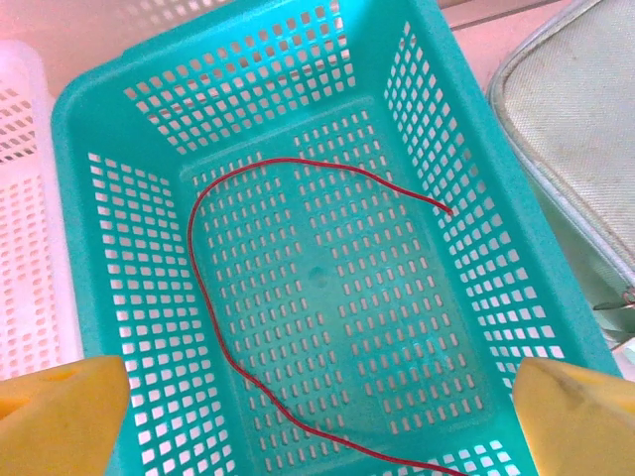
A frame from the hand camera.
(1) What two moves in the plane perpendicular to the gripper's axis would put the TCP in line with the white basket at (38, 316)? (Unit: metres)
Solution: left: 0.255 m, then down: 0.149 m
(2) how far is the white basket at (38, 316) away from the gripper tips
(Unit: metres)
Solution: 0.361 m
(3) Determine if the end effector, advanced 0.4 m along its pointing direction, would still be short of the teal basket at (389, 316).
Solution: nope
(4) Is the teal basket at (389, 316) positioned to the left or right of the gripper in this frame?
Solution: right
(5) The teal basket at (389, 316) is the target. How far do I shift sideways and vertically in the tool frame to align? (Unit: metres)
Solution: right: 0.053 m, then down: 0.115 m
